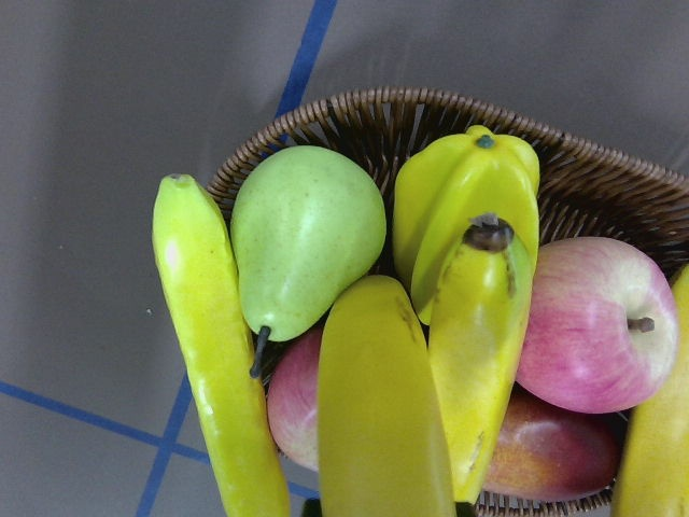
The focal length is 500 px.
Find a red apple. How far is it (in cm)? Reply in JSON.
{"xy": [599, 352], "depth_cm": 20.3}
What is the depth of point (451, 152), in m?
0.212
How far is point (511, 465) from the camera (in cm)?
23.5
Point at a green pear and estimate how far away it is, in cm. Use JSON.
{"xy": [307, 223], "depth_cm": 21.2}
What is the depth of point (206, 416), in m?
0.240
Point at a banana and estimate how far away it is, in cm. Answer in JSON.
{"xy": [651, 485], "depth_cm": 22.3}
